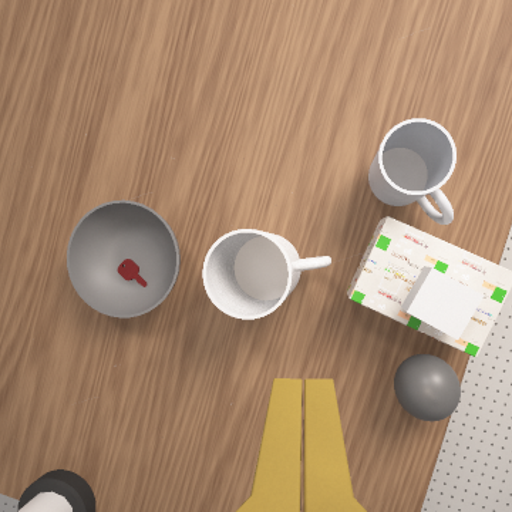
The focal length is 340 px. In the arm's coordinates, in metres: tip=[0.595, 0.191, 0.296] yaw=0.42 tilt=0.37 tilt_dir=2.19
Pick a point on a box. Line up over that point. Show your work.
Box: at (406, 265)
Where the gripper would land: (322, 292)
Error right in the image ≈ 0.084 m
Error up in the image ≈ 0.037 m
Image right, in the arm's axes = (cos(yaw), sin(yaw)) = (cos(0.42), sin(0.42)) = (0.913, 0.408)
Image up, in the arm's axes = (-sin(yaw), cos(yaw)) = (-0.408, 0.913)
Move = error right × image right + error up × image up = 0.084 × (0.913, 0.408) + 0.037 × (-0.408, 0.913) = (0.062, 0.068) m
Goal = tip + move = (0.595, 0.191) + (0.062, 0.068) = (0.657, 0.259) m
Length of the move = √(0.062² + 0.068²) = 0.092 m
Lined up before the move (within 0.02 m)? 0.092 ≥ 0.02, so no
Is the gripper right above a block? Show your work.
Block: at (441, 302)
Where the gripper would land: (322, 292)
Error right in the image ≈ 0.111 m
Error up in the image ≈ 0.005 m, after correcting for the viewing angle (in raw pixels, the point is below the landing spot)
Image right, in the arm's axes = (cos(yaw), sin(yaw)) = (cos(0.42), sin(0.42)) = (0.913, 0.408)
Image up, in the arm's axes = (-sin(yaw), cos(yaw)) = (-0.408, 0.913)
Move = error right × image right + error up × image up = 0.111 × (0.913, 0.408) + 0.005 × (-0.408, 0.913) = (0.099, 0.050) m
Goal = tip + move = (0.595, 0.191) + (0.099, 0.050) = (0.694, 0.241) m
Length of the move = √(0.099² + 0.050²) = 0.111 m
Lined up (within 0.02 m)? 0.111 ≥ 0.02, so no
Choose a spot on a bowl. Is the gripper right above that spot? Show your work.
Bowl: at (117, 243)
Where the gripper would land: (322, 292)
Error right in the image ≈ -0.249 m
Error up in the image ≈ 0.054 m
Image right, in the arm's axes = (cos(yaw), sin(yaw)) = (cos(0.42), sin(0.42)) = (0.913, 0.408)
Image up, in the arm's axes = (-sin(yaw), cos(yaw)) = (-0.408, 0.913)
Move = error right × image right + error up × image up = -0.249 × (0.913, 0.408) + 0.054 × (-0.408, 0.913) = (-0.249, -0.052) m
Goal = tip + move = (0.595, 0.191) + (-0.249, -0.052) = (0.346, 0.139) m
Length of the move = √((-0.249)² + (-0.052)²) = 0.254 m
Lined up (within 0.02 m)? 0.254 ≥ 0.02, so no
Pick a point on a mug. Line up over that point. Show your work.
Mug: at (253, 272)
Where the gripper would land: (322, 292)
Error right in the image ≈ -0.082 m
Error up in the image ≈ 0.023 m
Image right, in the arm's axes = (cos(yaw), sin(yaw)) = (cos(0.42), sin(0.42)) = (0.913, 0.408)
Image up, in the arm's axes = (-sin(yaw), cos(yaw)) = (-0.408, 0.913)
Move = error right × image right + error up × image up = -0.082 × (0.913, 0.408) + 0.023 × (-0.408, 0.913) = (-0.084, -0.012) m
Goal = tip + move = (0.595, 0.191) + (-0.084, -0.012) = (0.511, 0.179) m
Length of the move = √((-0.084)² + (-0.012)²) = 0.085 m
Lined up before the move (within 0.02 m)? 0.085 ≥ 0.02, so no
